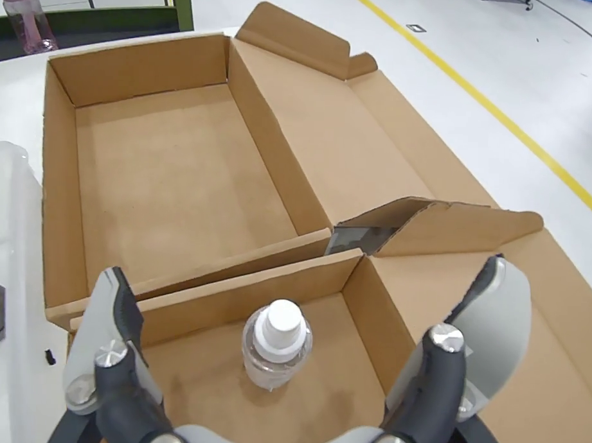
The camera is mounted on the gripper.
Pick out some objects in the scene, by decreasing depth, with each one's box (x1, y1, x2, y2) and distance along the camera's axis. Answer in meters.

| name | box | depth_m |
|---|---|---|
| open cardboard box | [43, 3, 432, 328] | 0.356 |
| clear plastic bottle | [242, 299, 312, 391] | 0.144 |

